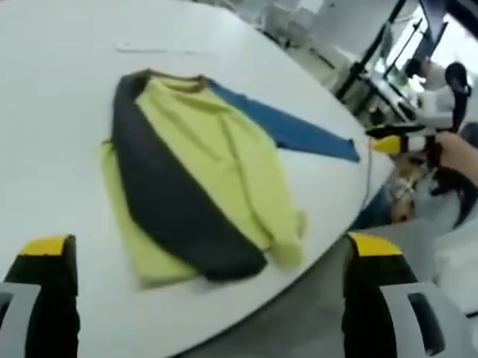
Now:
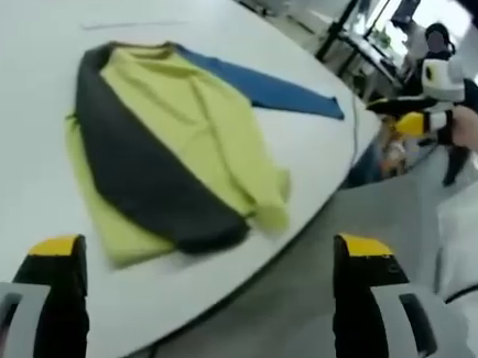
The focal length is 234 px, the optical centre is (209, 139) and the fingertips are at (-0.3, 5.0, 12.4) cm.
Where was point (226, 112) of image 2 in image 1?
[252, 152]
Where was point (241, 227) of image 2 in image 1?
[259, 260]
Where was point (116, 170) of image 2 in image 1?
[149, 199]
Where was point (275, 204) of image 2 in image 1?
[292, 242]
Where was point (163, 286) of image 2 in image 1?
[185, 307]
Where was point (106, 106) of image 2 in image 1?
[141, 135]
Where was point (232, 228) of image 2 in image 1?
[252, 261]
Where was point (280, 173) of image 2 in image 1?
[298, 213]
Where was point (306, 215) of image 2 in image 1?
[318, 252]
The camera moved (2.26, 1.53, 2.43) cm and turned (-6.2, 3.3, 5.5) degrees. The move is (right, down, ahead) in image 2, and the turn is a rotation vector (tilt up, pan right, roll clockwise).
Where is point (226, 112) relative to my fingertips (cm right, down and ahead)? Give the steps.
In image 1: (252, 152)
Lens distortion: small
Without the rotation = (252, 152) rotated by (6.2, -3.3, -5.5) degrees = (238, 123)
Parallax in x = 238 - 226 = 12 px
Pixels from centre = 238 - 209 = 29 px
Depth = (focal length × move right - pixels from centre × move ahead) / parallax = (234 × 2.26 - 29 × 2.43) / 12 = (528.84 - 70.47) / 12 = 458.37 / 12 = 38.2 cm
Right of the camera = (x - centre x) × depth / focal length = (226 - 209) × 38.2 / 234 = 2.8 cm
Down from the camera = (y - centre y) × depth / focal length = (112 - 139) × 38.2 / 234 = -4.4 cm
Offset = (right, down, depth) - fingertips = (2.8, -4.4, 38.2) - (-0.3, 5.0, 12.4) = (3.1, -9.4, 25.8) cm
Between the fingers? no
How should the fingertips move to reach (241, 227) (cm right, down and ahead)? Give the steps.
In image 1: (259, 260)
Lens distortion: too large to triangulate
Depth by eye ≈ 24.3 cm
Right of the camera ≈ 3.5 cm
Down from the camera ≈ 9.7 cm
Offset = (right, down, depth) - fingertips = (3.5, 9.7, 24.3) - (-0.3, 5.0, 12.4) = (3.8, 4.7, 11.9) cm
Between the fingers? no
